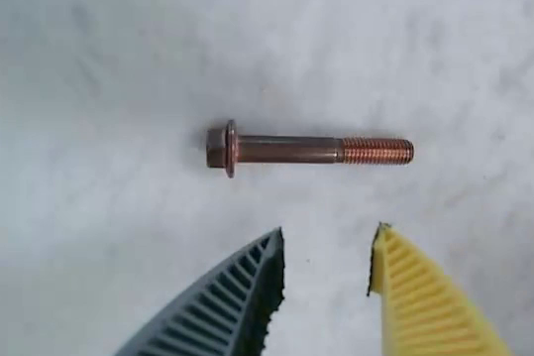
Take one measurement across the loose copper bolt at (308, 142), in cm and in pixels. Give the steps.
Real size ≈ 7.0 cm
Opposite edges: (206, 150), (384, 137)
Apparent size = √((384 − 206)² + (150 − 137)²) = 178 px
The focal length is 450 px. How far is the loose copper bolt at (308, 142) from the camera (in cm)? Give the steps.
Depth = focal length × real size / apparent size = 450 × 7.0 / 178 = 17.7 cm
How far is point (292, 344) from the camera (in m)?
0.192
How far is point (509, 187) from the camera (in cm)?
19.0
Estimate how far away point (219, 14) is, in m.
0.166
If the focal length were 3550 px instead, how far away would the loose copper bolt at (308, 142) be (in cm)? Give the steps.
Depth = focal length × real size / apparent size = 3550 × 7.0 / 178 = 139.6 cm
